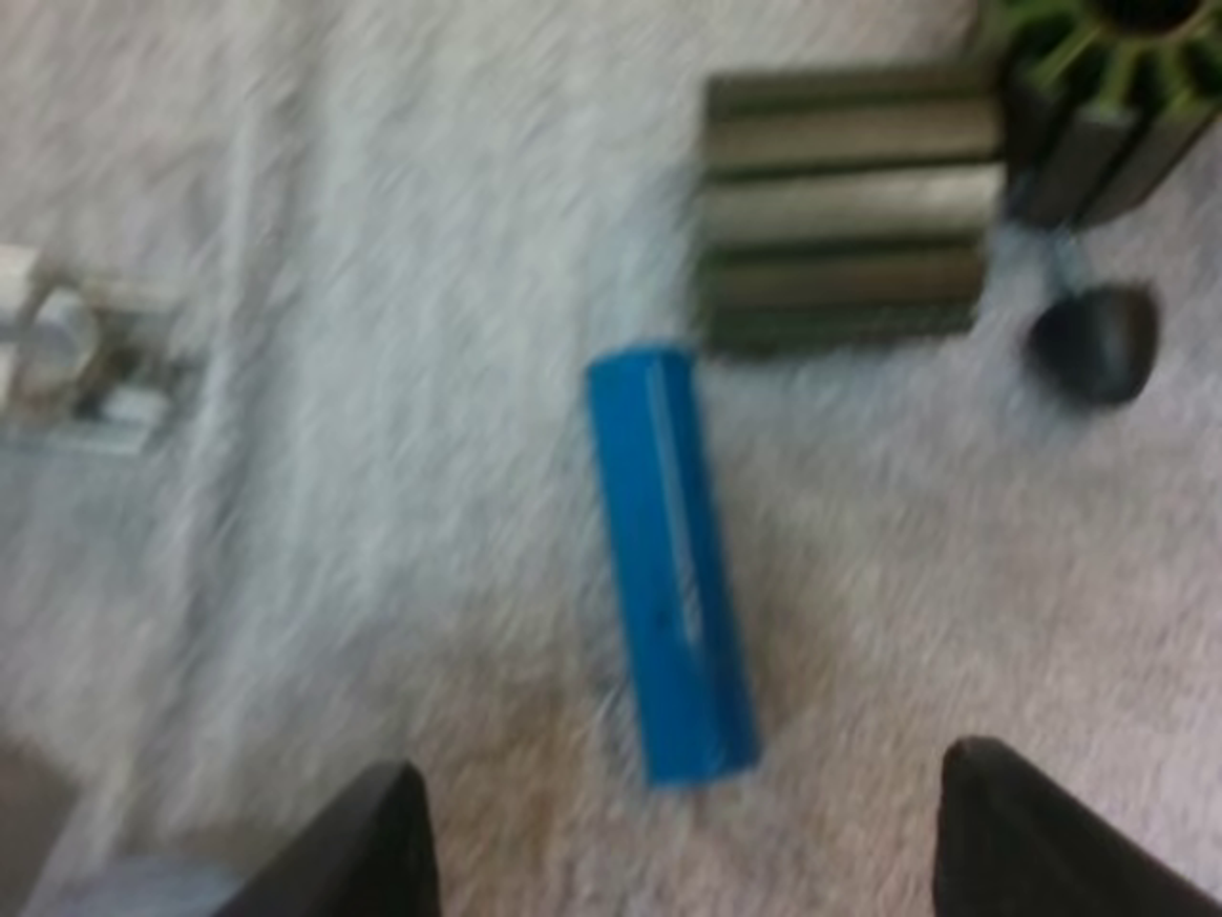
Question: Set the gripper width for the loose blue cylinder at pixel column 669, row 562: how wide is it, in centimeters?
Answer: 1.6 centimeters.

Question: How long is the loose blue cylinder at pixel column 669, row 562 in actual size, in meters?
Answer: 0.066 meters.

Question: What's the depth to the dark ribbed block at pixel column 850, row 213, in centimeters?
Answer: 16.0 centimeters.

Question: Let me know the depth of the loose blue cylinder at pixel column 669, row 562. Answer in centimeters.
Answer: 17.3 centimeters.

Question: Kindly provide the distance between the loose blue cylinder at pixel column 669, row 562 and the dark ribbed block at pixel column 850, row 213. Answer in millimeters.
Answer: 56 millimeters.

